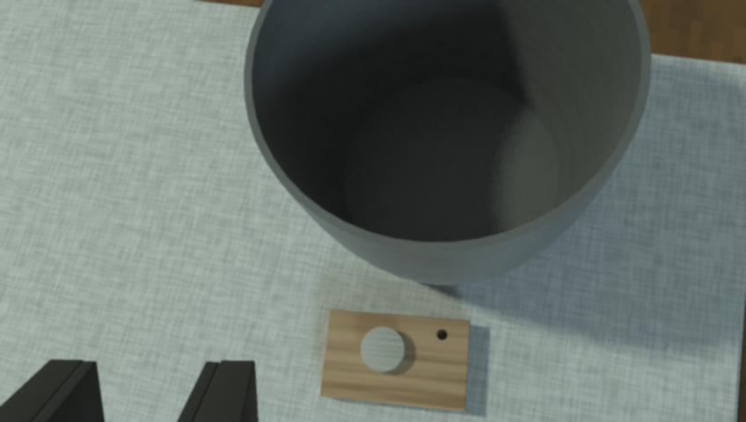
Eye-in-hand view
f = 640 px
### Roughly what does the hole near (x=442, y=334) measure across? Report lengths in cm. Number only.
0.5

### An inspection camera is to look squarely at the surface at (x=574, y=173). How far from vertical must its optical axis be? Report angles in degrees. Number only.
79

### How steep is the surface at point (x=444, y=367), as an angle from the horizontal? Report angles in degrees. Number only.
0

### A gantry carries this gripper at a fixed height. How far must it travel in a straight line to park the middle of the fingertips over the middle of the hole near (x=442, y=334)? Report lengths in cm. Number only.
5.5

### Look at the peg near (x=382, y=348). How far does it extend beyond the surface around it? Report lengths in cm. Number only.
0.7

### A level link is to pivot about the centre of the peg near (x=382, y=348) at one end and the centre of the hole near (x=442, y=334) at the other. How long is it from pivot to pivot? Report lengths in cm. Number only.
2.9

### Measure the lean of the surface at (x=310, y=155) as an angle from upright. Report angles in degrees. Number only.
8

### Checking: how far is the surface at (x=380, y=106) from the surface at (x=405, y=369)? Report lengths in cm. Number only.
14.7

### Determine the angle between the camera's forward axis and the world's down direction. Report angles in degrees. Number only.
19

